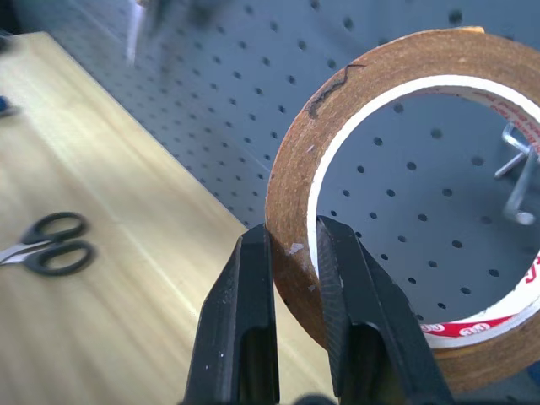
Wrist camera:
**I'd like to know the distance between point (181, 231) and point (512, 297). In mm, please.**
283

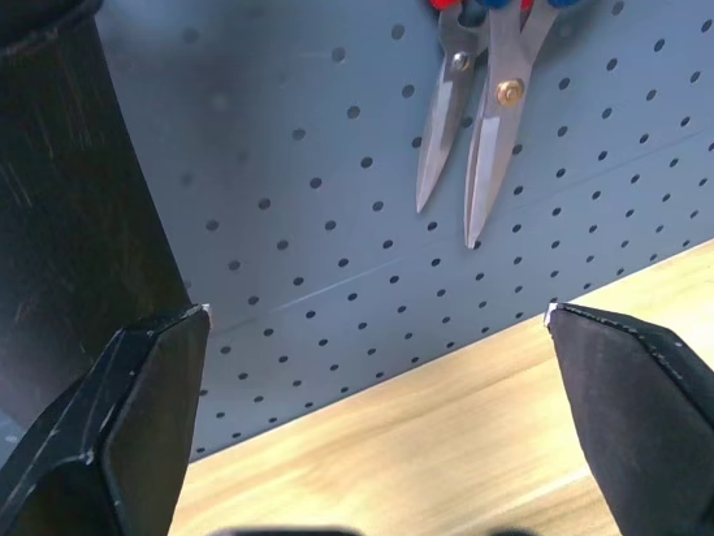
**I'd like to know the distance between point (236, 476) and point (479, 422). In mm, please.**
150

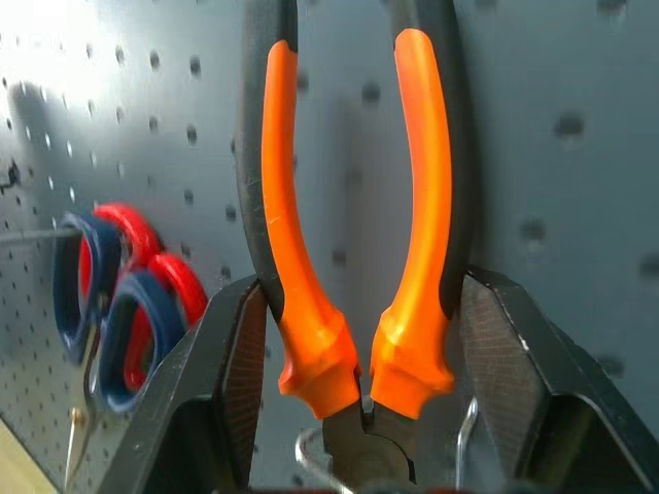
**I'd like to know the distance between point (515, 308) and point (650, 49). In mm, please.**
59

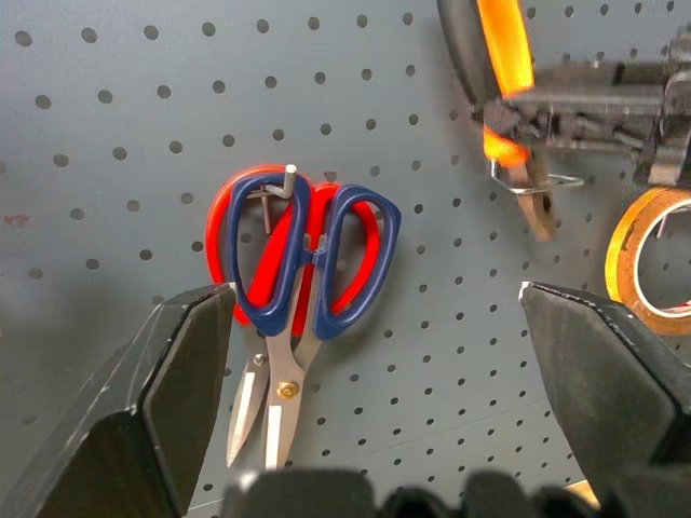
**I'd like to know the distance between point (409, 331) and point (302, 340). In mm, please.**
77

